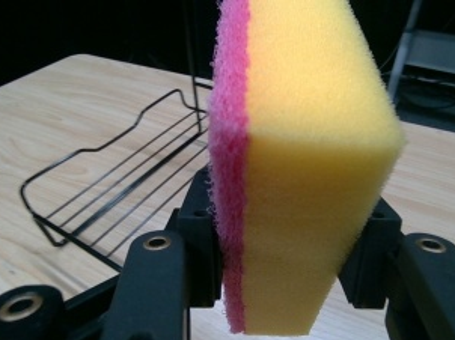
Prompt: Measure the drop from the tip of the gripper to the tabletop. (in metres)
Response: 0.140

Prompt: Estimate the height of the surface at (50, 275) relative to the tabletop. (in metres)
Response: 0.000

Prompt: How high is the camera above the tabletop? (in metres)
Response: 0.221

